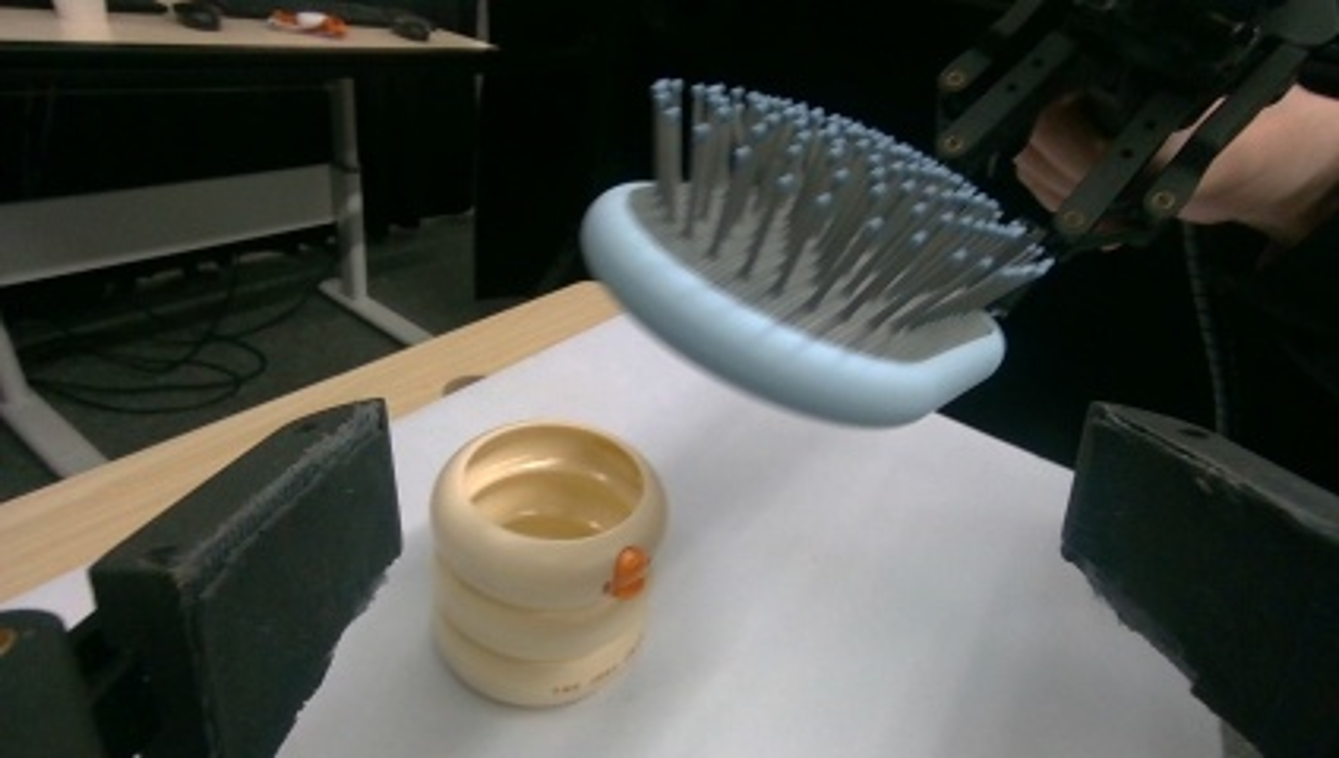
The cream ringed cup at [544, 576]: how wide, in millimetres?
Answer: Around 92 millimetres.
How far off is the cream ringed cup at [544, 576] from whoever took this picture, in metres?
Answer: Around 0.261 metres.
